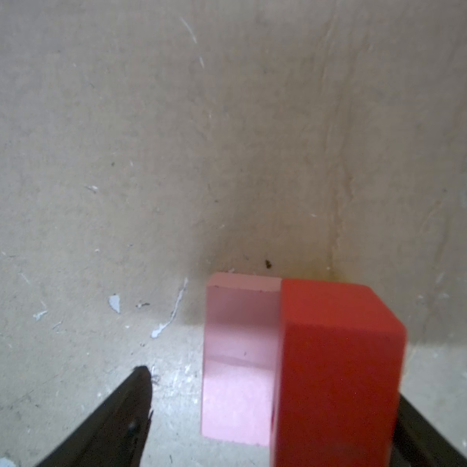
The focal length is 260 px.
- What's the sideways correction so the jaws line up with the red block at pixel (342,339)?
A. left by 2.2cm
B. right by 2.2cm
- B. right by 2.2cm
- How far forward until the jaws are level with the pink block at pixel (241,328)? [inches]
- 0.4in
